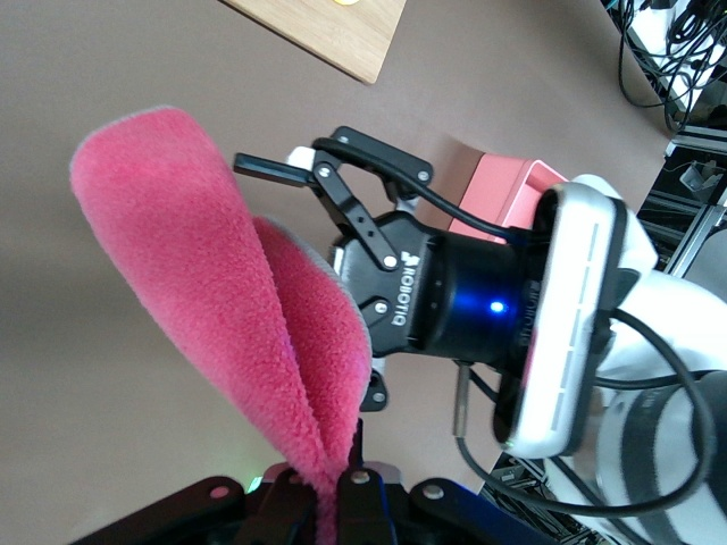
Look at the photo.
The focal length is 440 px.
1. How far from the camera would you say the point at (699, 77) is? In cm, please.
91.9
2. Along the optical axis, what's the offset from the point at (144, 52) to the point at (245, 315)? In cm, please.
-26.2
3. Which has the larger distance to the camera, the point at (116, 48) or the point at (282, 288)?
point at (116, 48)
